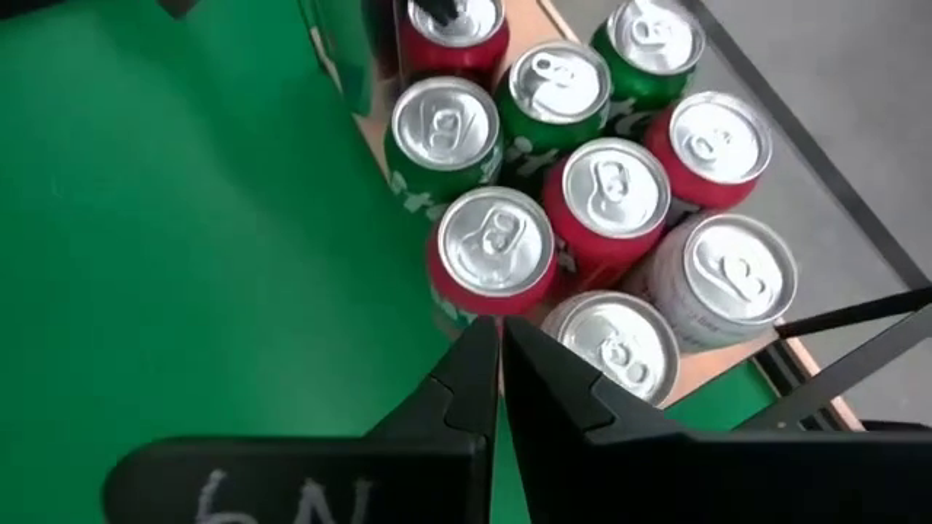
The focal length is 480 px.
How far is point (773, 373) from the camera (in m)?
0.37
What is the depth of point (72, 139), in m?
0.41
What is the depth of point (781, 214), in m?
1.33
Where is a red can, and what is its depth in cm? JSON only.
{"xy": [606, 188], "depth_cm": 23.2}
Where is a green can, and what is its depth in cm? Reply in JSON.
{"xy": [648, 41], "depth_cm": 25.5}
